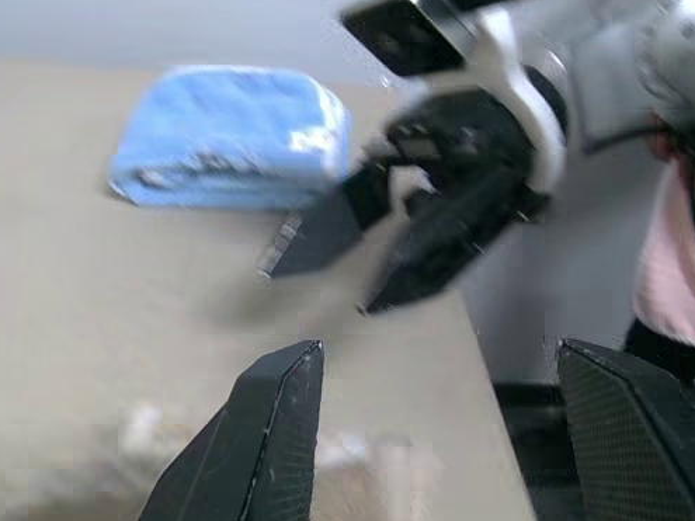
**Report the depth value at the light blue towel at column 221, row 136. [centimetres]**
36.2 cm

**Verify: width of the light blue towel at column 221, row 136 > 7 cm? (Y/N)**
Y

